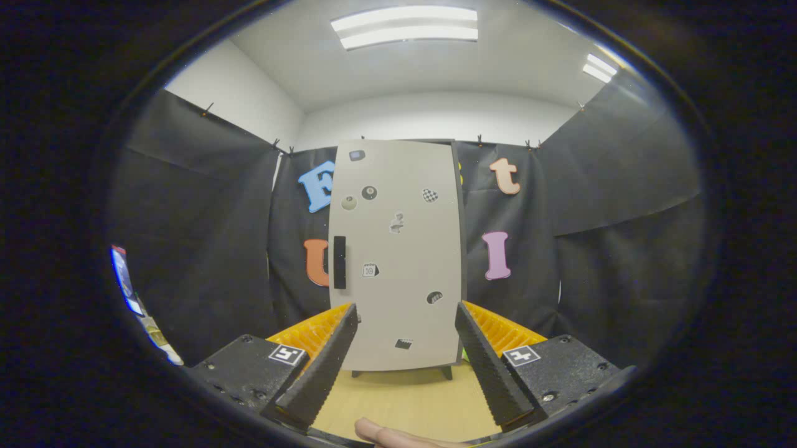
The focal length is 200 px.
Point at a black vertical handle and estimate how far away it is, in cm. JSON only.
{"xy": [339, 262], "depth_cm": 48.3}
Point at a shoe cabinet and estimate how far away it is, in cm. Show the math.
Location: (398, 255)
Edge pixels: (327, 255), (461, 256)
Apparent span = √((461 - 327)² + (256 - 255)²) = 134 px
Actual span ≈ 35.7 cm
Depth = focal length × actual span / apparent span = 200 × 35.7 / 134 = 53.3 cm
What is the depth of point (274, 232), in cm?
106.7
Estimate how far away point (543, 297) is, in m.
1.006
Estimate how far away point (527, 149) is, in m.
1.149
